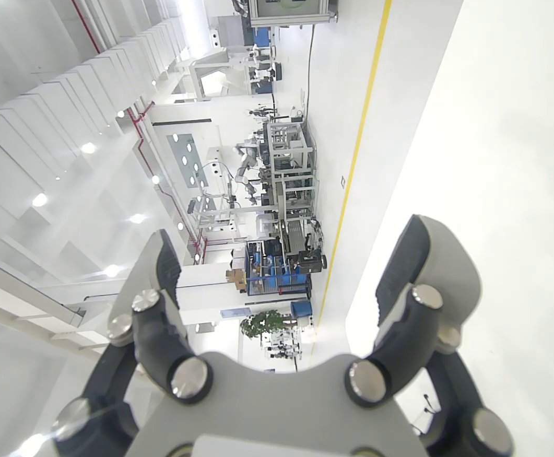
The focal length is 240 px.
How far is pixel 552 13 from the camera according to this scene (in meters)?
0.162

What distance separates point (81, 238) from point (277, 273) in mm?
3964

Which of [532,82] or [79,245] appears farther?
[79,245]

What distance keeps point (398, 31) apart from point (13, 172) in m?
4.465

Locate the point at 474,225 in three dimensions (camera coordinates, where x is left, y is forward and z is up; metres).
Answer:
(-0.226, 0.262, 0.004)

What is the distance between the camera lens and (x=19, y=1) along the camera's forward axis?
10.524 ft

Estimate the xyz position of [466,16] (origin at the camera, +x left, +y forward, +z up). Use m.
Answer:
(-0.205, 0.233, 0.229)

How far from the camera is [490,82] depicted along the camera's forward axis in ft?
0.721

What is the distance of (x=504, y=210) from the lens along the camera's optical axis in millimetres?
225

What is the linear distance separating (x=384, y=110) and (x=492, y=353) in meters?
1.861

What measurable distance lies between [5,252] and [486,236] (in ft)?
18.355

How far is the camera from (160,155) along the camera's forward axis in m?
6.215

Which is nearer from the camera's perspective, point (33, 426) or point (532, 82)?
point (532, 82)

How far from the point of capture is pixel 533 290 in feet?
0.688

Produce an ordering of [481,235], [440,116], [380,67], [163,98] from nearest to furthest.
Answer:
[481,235] < [440,116] < [380,67] < [163,98]

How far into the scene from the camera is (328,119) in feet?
10.047

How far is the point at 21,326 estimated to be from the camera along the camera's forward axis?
14.136 ft

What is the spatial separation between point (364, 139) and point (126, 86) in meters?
4.774

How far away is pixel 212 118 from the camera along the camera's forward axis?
19.702 feet

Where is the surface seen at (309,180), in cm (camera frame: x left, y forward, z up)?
(-62.7, 435.3, 91.5)

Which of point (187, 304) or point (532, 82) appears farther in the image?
point (187, 304)

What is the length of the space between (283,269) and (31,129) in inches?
189.58

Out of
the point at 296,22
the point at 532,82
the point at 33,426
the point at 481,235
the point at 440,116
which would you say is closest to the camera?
the point at 532,82
